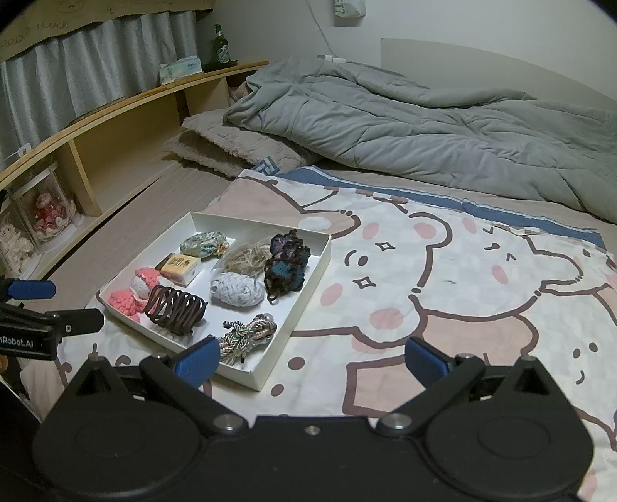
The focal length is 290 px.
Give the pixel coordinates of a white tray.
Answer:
(308,294)

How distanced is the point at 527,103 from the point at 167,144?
132.1 cm

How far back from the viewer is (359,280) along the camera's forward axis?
446 millimetres

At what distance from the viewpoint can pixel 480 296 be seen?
15.64 inches

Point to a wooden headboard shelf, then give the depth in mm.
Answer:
[115, 124], 787 mm

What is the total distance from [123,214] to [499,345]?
92.1 centimetres

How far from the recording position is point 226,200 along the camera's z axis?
63.4 centimetres

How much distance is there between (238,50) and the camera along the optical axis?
1.132 m

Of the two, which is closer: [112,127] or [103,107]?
[103,107]

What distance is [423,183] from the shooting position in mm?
707

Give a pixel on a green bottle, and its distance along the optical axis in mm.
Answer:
(220, 46), 1036 mm

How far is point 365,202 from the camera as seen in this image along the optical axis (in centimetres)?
59.5

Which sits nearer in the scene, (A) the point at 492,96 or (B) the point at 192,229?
(B) the point at 192,229

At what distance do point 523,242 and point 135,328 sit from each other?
2.342ft

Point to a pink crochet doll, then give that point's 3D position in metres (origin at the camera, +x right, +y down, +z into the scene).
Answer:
(133, 294), at (-0.297, 0.041, 0.405)

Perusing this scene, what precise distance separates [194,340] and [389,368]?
267 mm

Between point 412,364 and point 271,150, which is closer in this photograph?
point 412,364

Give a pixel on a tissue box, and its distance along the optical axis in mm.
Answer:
(180, 70), 850 mm

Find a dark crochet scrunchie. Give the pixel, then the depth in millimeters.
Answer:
(287, 261), 422 millimeters

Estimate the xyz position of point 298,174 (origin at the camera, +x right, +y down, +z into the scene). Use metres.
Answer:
(-0.041, -0.236, 0.693)

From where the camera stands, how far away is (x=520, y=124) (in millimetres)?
697

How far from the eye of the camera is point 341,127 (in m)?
0.724

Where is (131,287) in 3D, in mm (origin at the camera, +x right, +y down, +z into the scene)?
(-302, 31, 407)
